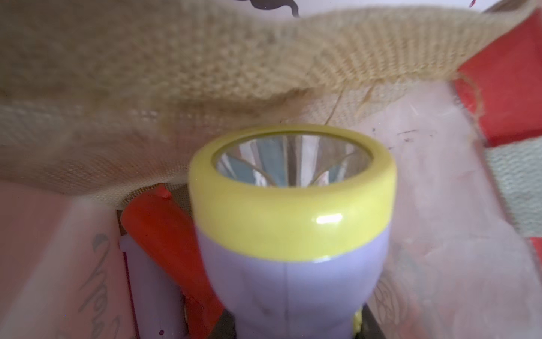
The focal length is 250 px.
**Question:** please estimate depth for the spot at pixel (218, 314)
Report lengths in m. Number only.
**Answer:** 0.154

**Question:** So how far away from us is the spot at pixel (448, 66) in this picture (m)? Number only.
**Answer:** 0.088

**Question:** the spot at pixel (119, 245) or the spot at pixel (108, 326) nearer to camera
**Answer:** spot at pixel (108, 326)

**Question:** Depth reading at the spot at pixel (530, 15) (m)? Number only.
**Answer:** 0.078

